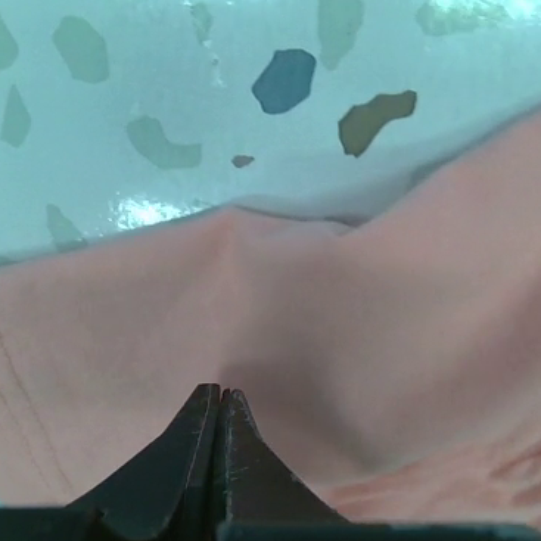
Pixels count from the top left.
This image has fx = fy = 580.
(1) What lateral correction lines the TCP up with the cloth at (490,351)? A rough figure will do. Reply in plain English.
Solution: Measured sideways from the fingers, the position of the cloth at (490,351) is 7 centimeters to the right.
